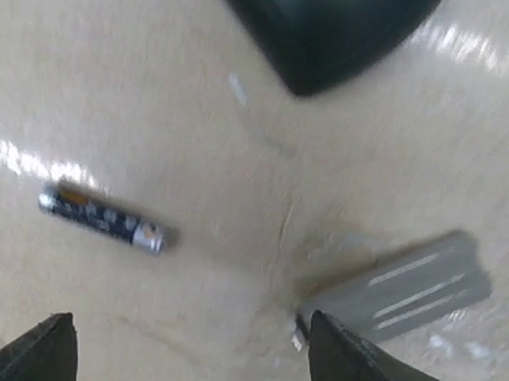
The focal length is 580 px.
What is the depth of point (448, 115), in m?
0.162
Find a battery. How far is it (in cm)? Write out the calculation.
Location: (62, 201)
Opposite edges: (42, 193), (166, 242)
Span in pixels = √((166 - 42)² + (242 - 193)²) = 133 px
Physical span ≈ 4.3 cm
Depth = focal length · physical span / span in pixels = 580 · 4.3 / 133 = 18.8 cm
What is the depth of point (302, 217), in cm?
18.0
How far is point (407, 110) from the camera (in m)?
0.164
